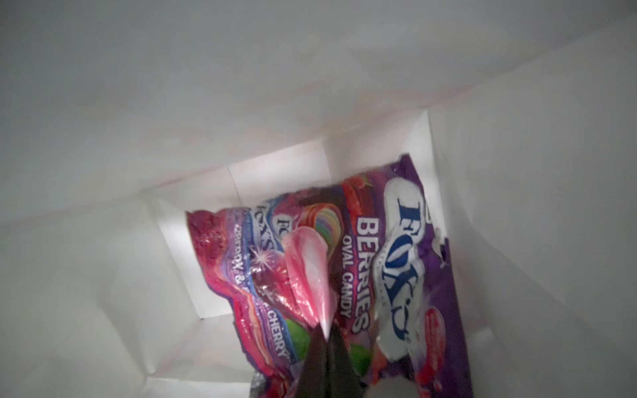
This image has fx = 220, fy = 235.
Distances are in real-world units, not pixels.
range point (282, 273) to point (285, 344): 0.032 meters
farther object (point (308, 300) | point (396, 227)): Point (396, 227)
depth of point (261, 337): 0.115 meters
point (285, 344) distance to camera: 0.108 meters
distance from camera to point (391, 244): 0.121 meters
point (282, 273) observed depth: 0.108 meters
